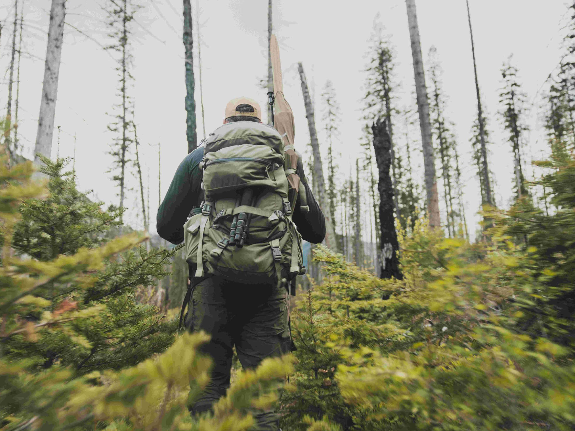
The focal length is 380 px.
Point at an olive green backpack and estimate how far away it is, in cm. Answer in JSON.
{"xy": [247, 207], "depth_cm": 149.9}
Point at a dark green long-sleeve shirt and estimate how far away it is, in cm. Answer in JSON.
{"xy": [194, 196], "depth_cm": 181.8}
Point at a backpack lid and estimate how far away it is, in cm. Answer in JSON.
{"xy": [244, 136], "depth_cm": 158.7}
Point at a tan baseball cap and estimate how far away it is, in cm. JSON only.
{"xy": [238, 103], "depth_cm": 182.6}
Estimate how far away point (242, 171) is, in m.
1.49
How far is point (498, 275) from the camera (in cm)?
120.8
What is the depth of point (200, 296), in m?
1.59
